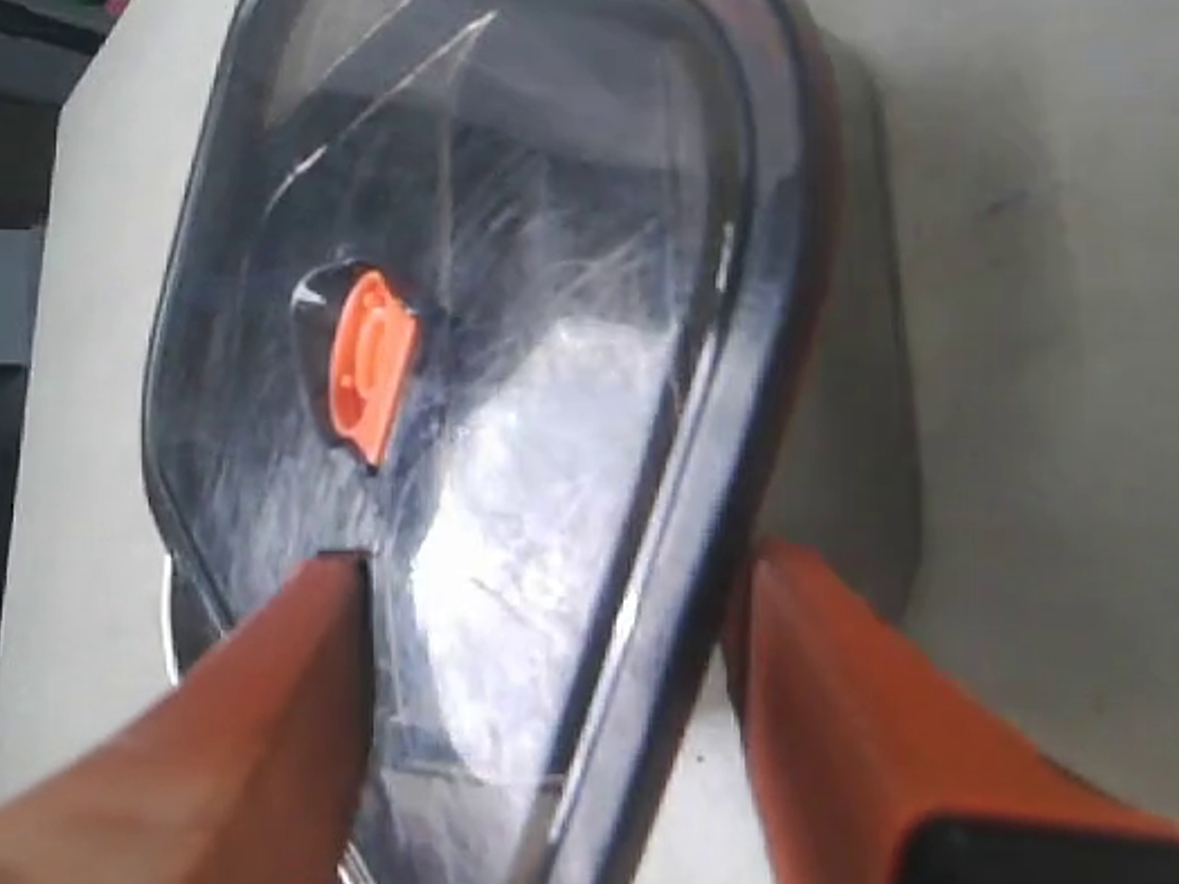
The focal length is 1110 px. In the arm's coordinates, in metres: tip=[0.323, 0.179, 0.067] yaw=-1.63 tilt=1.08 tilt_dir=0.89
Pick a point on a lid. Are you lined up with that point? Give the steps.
Lid: at (482, 322)
Spot straight below the gripper: (627, 621)
Offset right in the picture ≈ -0.035 m
Offset up in the picture ≈ 0.039 m
Picture right, in the arm's axes = (cos(yaw), sin(yaw)) = (cos(-1.63), sin(-1.63)) = (-0.059, -0.998)
Picture up, in the arm's axes = (-sin(yaw), cos(yaw)) = (0.998, -0.059)
Move = offset right × picture right + offset up × picture up = -0.035 × (-0.059, -0.998) + 0.039 × (0.998, -0.059) = (0.041, 0.033) m
Goal = tip + move = (0.323, 0.179) + (0.041, 0.033) = (0.364, 0.212) m
Distance to move = √(0.041² + 0.033²) = 0.053 m
Lined up (within 0.02 m)? 0.053 ≥ 0.02, so no
